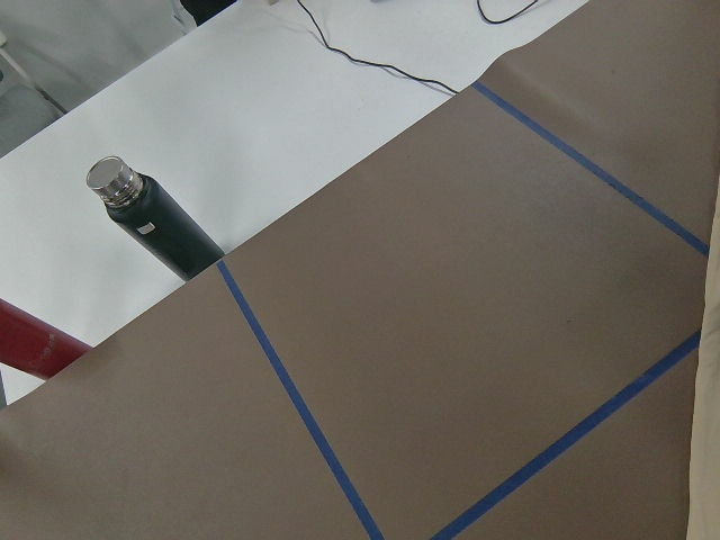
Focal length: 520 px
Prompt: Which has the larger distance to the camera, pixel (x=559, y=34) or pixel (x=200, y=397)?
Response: Out of pixel (x=559, y=34) and pixel (x=200, y=397), the one further from the camera is pixel (x=559, y=34).

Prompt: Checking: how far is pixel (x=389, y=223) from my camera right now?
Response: The distance from the camera to pixel (x=389, y=223) comes out to 60.9 cm.

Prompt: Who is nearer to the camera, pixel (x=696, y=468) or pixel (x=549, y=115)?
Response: Between pixel (x=696, y=468) and pixel (x=549, y=115), the one closer to the camera is pixel (x=696, y=468).

